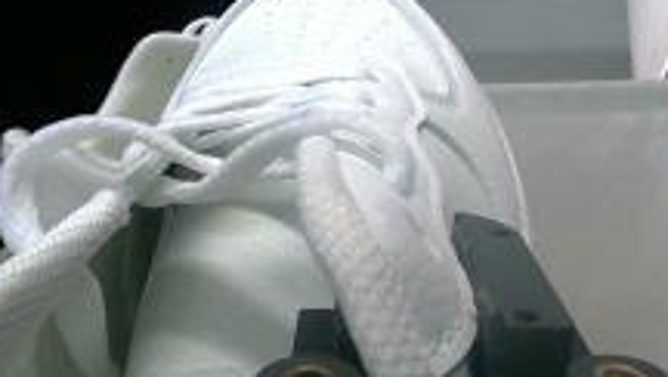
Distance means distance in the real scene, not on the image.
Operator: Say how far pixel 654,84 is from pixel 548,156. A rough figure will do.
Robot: Looks like 7 cm.
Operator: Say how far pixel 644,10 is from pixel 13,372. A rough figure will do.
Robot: Looks like 190 cm.
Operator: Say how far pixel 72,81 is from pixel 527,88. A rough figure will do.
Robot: Looks like 107 cm.
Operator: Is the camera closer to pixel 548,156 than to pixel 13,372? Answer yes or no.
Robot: no
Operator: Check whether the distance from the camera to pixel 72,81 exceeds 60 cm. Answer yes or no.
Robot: yes
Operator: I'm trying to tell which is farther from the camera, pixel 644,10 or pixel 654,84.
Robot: The farther one is pixel 644,10.
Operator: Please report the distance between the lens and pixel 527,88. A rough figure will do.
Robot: Its depth is about 40 cm.
